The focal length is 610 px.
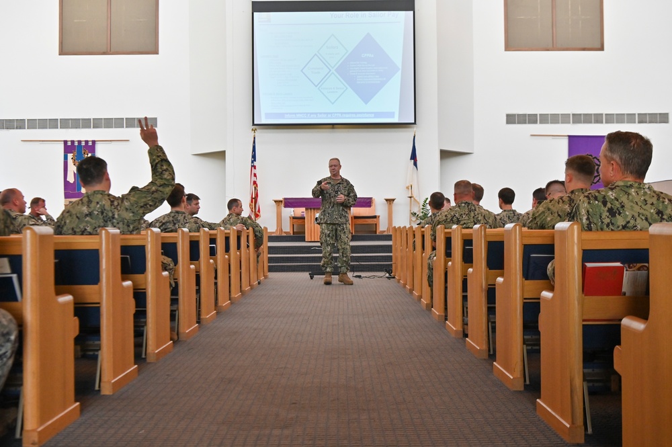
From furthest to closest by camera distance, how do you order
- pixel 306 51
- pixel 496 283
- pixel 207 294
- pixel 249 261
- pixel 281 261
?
pixel 306 51 > pixel 281 261 > pixel 249 261 > pixel 207 294 > pixel 496 283

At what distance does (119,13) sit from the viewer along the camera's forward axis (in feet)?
41.3

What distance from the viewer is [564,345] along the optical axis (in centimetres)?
214

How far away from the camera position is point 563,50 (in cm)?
1253

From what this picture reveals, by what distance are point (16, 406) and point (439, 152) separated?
1059cm

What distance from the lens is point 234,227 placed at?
5.96 m

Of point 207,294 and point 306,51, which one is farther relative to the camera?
point 306,51

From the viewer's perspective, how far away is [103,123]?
12.6 m

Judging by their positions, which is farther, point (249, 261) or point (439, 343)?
point (249, 261)

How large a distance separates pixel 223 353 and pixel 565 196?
2.13 m

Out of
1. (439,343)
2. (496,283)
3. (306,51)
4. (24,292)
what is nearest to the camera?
(24,292)

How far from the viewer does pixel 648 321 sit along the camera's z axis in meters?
1.69

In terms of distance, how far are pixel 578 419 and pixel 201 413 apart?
56.5 inches

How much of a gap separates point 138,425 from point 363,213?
9.62 m

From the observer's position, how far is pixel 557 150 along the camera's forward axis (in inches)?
498

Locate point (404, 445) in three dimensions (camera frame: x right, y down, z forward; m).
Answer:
(0.24, 0.77, 2.10)

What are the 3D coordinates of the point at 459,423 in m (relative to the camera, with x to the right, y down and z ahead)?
(0.47, 0.76, 2.32)

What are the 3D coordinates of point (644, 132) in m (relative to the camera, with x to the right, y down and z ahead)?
(6.37, -1.89, 12.55)

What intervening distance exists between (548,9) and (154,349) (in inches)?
465

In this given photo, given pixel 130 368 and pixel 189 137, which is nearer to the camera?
pixel 130 368

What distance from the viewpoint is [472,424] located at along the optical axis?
2.31m

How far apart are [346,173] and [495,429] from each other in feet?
33.5

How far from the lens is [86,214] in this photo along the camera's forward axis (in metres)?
3.51
